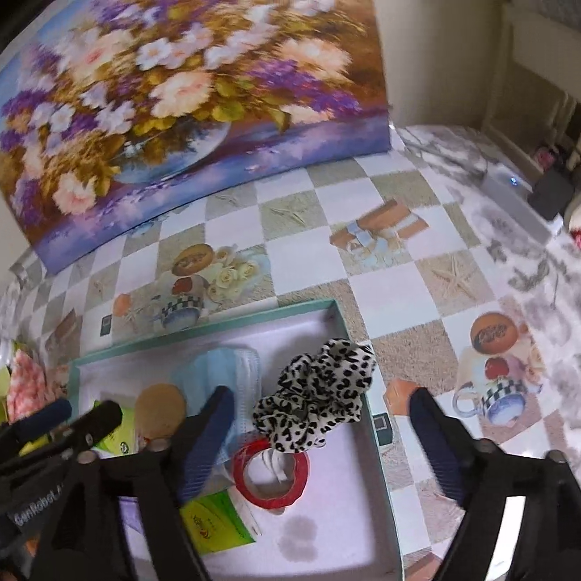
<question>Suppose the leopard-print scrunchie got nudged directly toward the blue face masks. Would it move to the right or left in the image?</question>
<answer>left</answer>
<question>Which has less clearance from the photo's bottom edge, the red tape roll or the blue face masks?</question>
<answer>the red tape roll</answer>
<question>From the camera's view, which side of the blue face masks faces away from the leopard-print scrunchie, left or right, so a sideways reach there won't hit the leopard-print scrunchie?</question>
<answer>left</answer>
